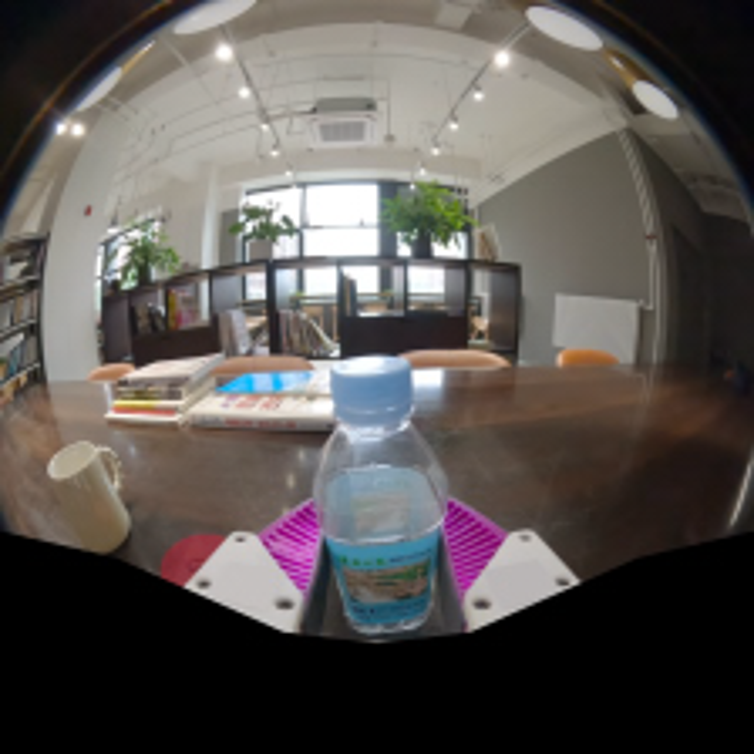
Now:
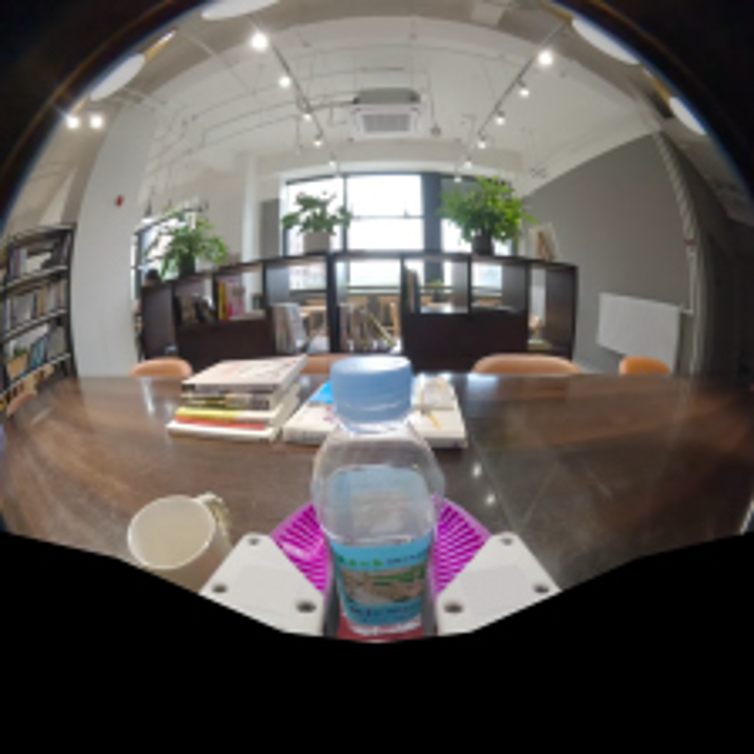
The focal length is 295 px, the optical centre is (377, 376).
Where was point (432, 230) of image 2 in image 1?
[388, 237]
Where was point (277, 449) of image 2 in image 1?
[186, 432]
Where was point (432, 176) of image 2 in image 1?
[388, 184]
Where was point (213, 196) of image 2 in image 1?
[176, 206]
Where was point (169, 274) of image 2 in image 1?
[127, 284]
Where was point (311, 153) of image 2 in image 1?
[269, 162]
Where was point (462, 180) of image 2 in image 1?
[416, 186]
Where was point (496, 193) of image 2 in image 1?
[436, 197]
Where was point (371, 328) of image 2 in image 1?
[311, 333]
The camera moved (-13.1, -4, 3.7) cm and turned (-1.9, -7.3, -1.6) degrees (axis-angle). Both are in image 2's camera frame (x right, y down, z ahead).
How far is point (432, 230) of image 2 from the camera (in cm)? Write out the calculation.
In image 1: (388, 237)
Lens distortion: too large to triangulate
Depth by eye ≈ 544.3 cm
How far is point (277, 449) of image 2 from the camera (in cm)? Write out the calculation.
In image 1: (186, 432)
Lens distortion: too large to triangulate
Depth by eye ≈ 43.1 cm
